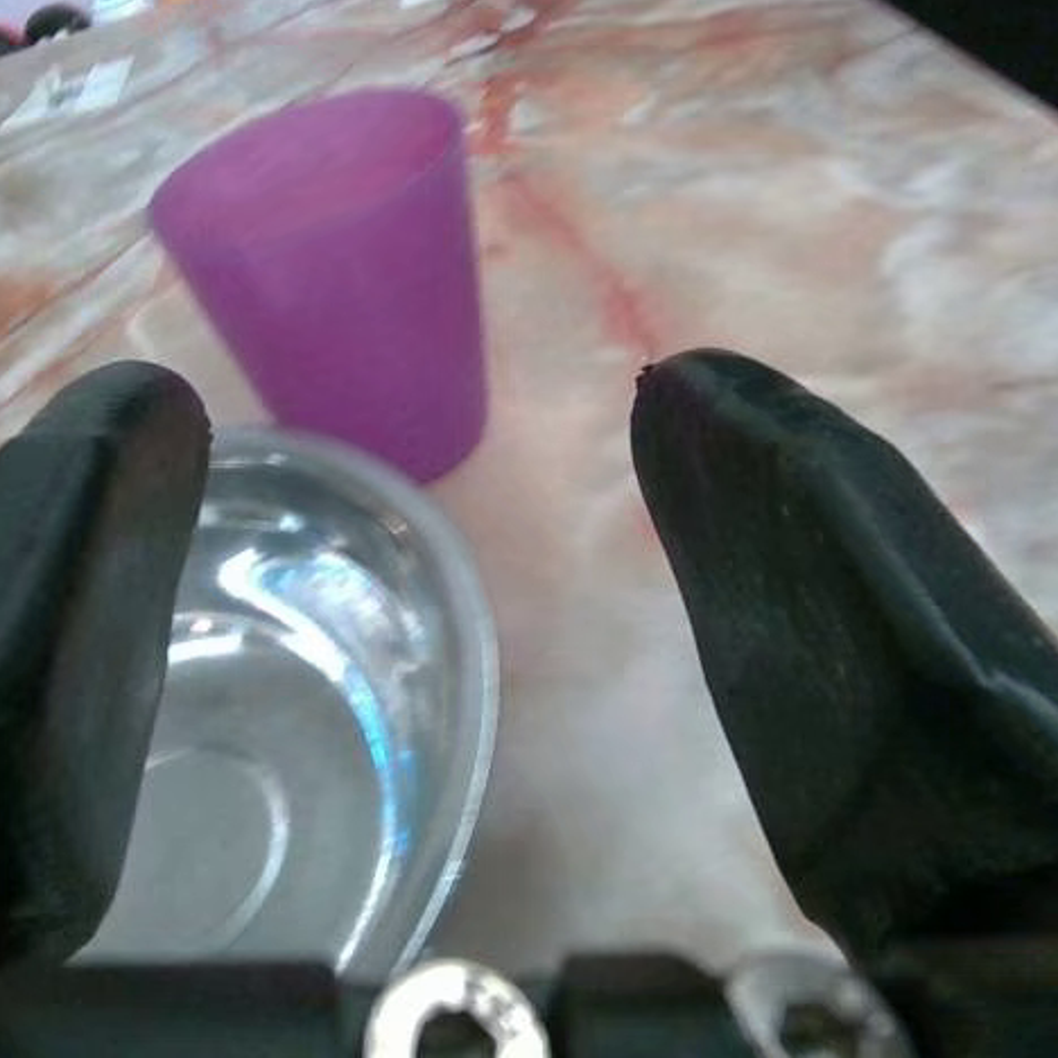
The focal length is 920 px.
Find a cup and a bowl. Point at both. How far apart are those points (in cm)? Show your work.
Cup: pixel (342, 245), depth ≈ 17.5 cm
Bowl: pixel (297, 744), depth ≈ 16.7 cm
Gap across the image ≈ 9.3 cm
Depth gap = 17.5 - 16.7 = 0.8 cm
Straight-line distance = √(gap across the image² + depth gap²) = √(9.3² + 0.8²) = 9.3 cm
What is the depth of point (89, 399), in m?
0.080
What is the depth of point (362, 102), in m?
0.208
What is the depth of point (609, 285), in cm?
26.7
